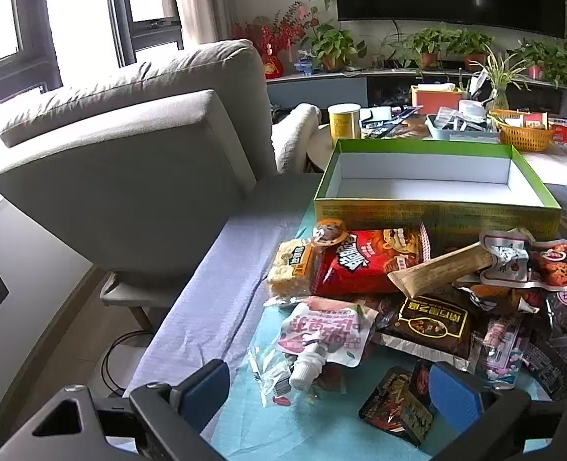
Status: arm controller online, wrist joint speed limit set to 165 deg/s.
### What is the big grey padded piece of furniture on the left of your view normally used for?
Sitting on

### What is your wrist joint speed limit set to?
My wrist joint speed limit is set to 165 deg/s.

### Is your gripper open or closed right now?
Open

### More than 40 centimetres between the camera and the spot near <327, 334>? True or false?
false

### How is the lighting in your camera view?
The scene is brightly lit, with daylight coming through the windows at the upper left.

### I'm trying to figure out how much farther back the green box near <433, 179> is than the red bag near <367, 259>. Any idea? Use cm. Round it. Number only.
21

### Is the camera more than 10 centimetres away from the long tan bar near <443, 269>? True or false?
true

